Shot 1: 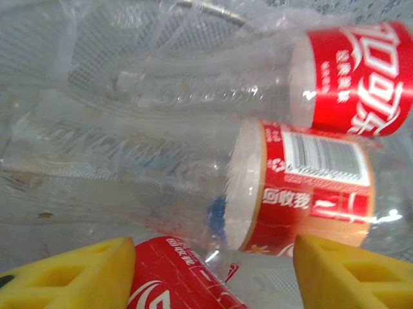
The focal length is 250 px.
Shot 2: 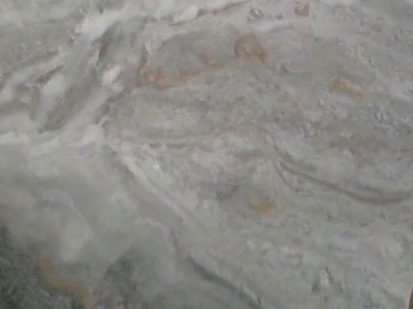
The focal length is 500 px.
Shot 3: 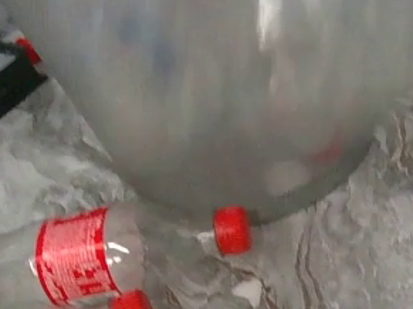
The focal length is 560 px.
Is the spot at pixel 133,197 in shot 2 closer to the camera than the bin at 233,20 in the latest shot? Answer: yes
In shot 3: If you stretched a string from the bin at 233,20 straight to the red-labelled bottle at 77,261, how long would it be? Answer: 17.5 cm
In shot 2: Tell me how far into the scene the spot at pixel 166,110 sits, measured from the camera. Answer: 19.9 cm
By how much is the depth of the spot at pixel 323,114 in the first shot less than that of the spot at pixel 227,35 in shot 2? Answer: 9.4 cm
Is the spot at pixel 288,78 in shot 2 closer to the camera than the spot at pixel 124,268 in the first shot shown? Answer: no
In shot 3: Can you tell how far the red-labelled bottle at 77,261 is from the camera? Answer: 34.3 cm
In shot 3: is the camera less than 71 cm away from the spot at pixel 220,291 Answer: yes
